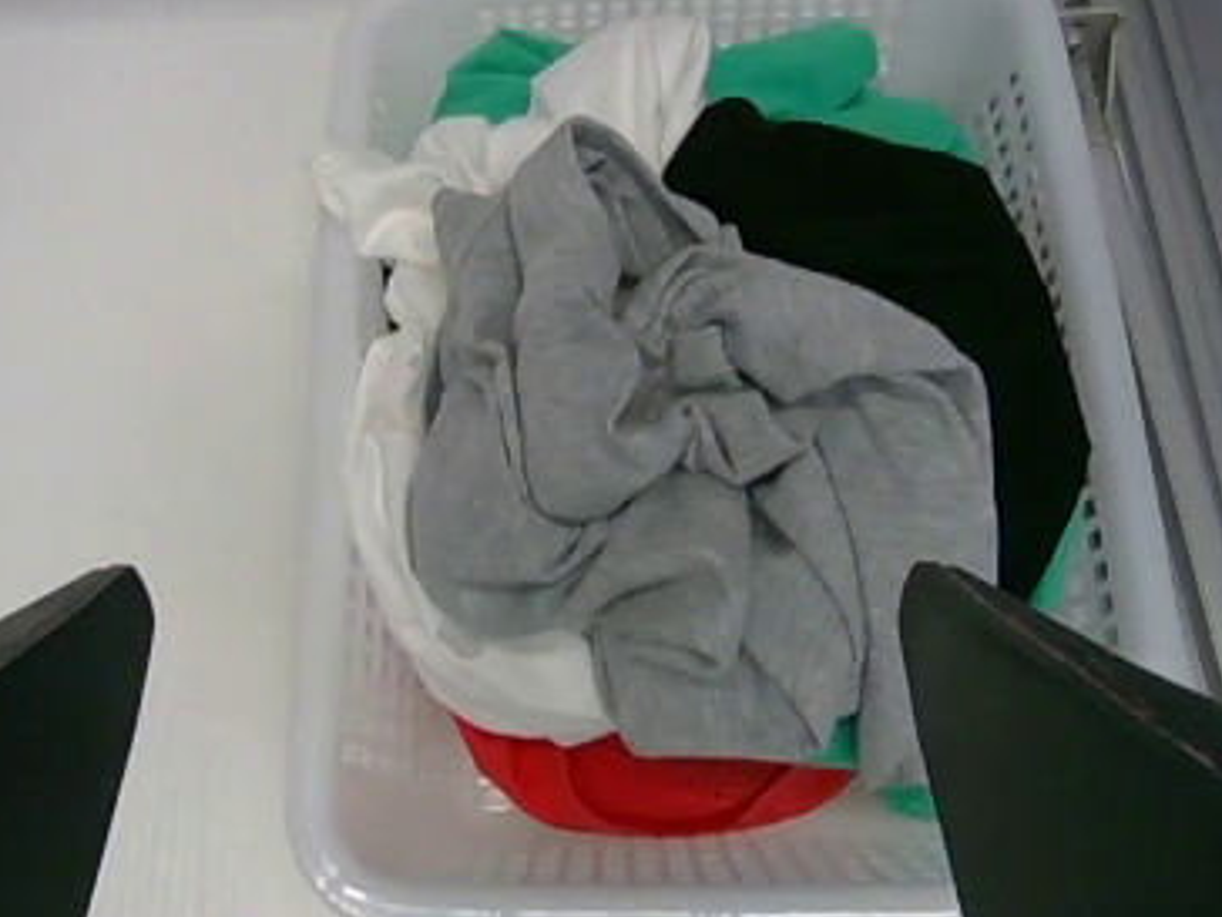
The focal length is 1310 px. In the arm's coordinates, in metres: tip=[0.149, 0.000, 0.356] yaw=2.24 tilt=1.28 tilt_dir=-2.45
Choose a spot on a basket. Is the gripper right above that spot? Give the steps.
Basket: at (629, 891)
Where the gripper would land: (583, 843)
Gap right in the image ≈ 0.014 m
Gap up in the image ≈ -0.018 m
Image right, in the arm's axes = (cos(yaw), sin(yaw)) = (cos(2.24), sin(2.24)) = (-0.620, 0.784)
Image up, in the arm's axes = (-sin(yaw), cos(yaw)) = (-0.784, -0.620)
Move = gap right · image right + gap up · image up = 0.014 · (-0.620, 0.784) + (-0.018) · (-0.784, -0.620) = (0.005, 0.022) m
Target = tip + move = (0.149, 0.000) + (0.005, 0.022) = (0.154, 0.022) m
Length of the move = √(0.005² + 0.022²) = 0.023 m
Lined up (within 0.02 m)? 0.023 ≥ 0.02, so no
